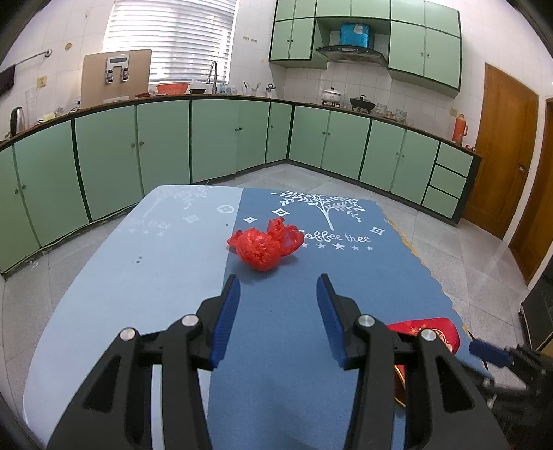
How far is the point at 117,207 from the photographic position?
1201 mm

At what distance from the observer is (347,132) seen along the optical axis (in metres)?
2.066

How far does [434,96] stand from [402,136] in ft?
2.878

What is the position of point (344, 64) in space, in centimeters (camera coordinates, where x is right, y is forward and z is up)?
(88.2, 217.0, 210.7)

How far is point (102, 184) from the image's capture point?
104.4 cm

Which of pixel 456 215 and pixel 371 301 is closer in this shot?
pixel 371 301

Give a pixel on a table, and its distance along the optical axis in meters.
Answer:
(143, 279), 0.233 meters

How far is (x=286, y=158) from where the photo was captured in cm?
265.7

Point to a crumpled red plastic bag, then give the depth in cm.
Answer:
(265, 245), 25.9 cm

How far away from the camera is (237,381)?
0.148 m

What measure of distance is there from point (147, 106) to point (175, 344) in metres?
1.543

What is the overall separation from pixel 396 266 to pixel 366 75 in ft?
9.161

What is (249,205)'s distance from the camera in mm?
426

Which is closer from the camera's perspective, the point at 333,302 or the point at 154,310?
the point at 333,302

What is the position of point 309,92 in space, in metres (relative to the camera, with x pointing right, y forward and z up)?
(0.454, 2.621, 1.876)

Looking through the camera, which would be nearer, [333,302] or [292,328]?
[333,302]

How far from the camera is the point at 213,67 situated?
1.748m

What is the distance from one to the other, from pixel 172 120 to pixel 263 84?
67.67 inches

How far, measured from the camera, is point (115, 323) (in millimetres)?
169
